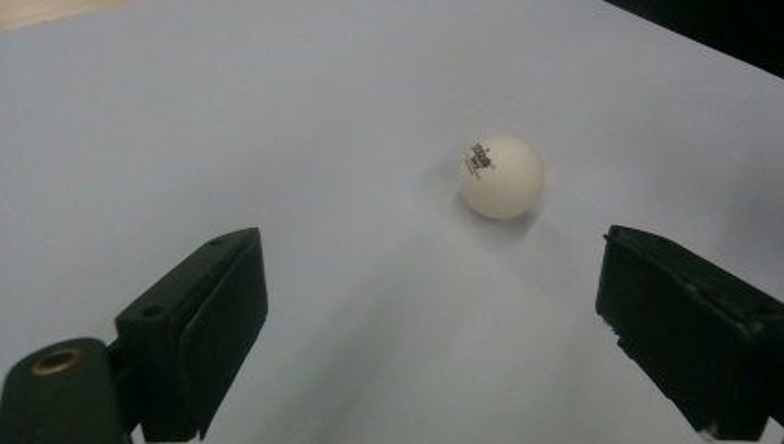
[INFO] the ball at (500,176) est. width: 0.037 m.
